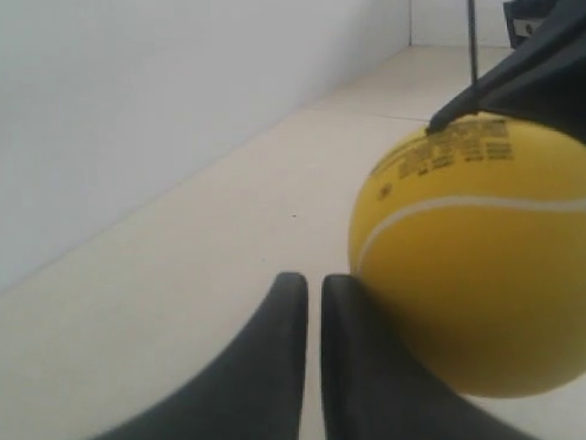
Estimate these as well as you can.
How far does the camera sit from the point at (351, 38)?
I'd say 0.941 metres.

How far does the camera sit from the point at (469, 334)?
I'd say 0.113 metres.

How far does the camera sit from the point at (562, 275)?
I'd say 0.107 metres.

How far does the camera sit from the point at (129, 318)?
I'd say 0.479 metres.

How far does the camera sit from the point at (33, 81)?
I'd say 0.509 metres.

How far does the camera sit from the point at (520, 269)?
I'd say 0.108 metres.

